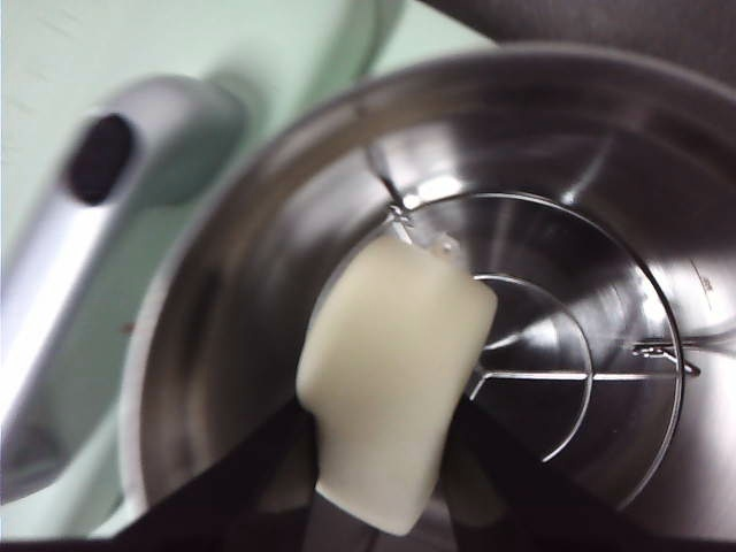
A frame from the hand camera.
[request] Find the distance between the smooth bun near (392, 381) and the camera. Tell me briefly.
[reply] 95 millimetres from the camera.
[request] Distance from the point at (656, 68) to the smooth bun near (392, 381)? Tell me briefly.
[reply] approx 97 millimetres
[request] Which one is farther, camera-wise: the point at (390, 224) or the point at (450, 458)? Tell me briefly.
[reply] My answer is the point at (390, 224).
[request] The point at (656, 68) farther than the point at (275, 533) by? Tell me briefly.
[reply] The gap is 36 millimetres.
[request] Say the depth of the point at (167, 194). Tell me briefly.
[reply] Looks like 140 millimetres.
